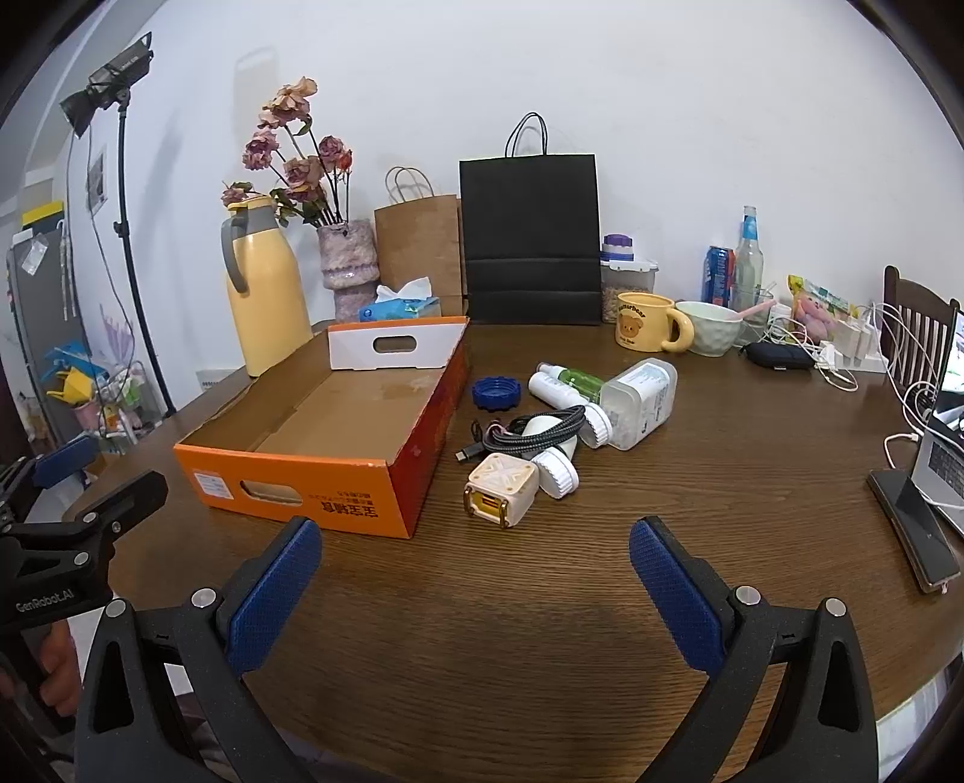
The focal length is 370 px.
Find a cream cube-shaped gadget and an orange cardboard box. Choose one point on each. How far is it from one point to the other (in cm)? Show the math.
Cream cube-shaped gadget: pixel (503, 485), depth: about 25.2 cm
Orange cardboard box: pixel (262, 461), depth: about 22.9 cm
Difference in the image plane: about 17.0 cm
Depth difference = 25.2 - 22.9 = 2.3 cm
Straight-line distance = sqrt(difference in the image plane^2 + depth difference^2) = sqrt(17.0^2 + 2.3^2) = 17.2 cm
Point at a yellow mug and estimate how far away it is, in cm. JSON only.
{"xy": [644, 319], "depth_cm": 50.8}
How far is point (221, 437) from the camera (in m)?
0.316
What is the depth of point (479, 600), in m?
0.205
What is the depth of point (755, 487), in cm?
25.3
